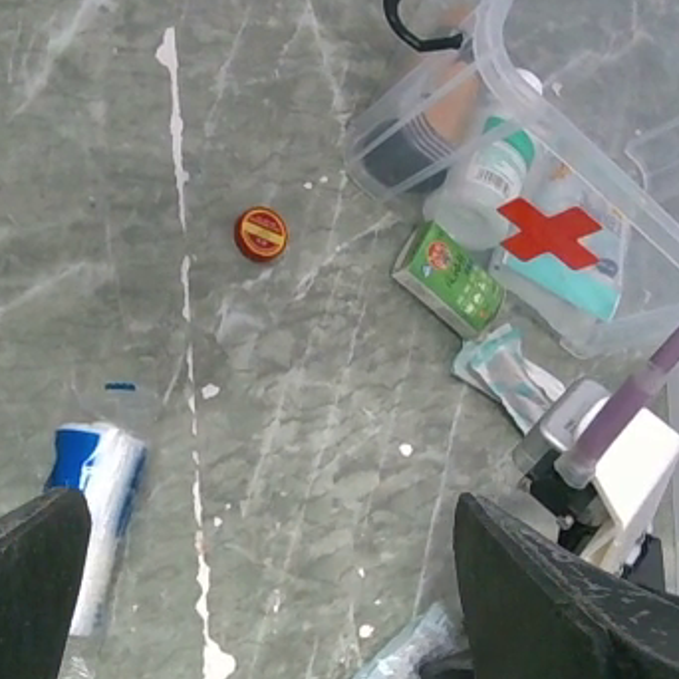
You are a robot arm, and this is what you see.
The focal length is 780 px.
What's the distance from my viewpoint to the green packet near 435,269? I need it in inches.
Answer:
I'd say 16.0 in.
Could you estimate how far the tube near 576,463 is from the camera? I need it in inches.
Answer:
I'd say 10.2 in.
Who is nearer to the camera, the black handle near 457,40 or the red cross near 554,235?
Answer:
Pretty sure it's the black handle.
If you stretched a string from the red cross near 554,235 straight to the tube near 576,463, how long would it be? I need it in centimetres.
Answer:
It's about 16.9 cm.
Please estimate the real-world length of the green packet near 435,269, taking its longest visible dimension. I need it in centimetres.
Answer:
around 6.2 cm
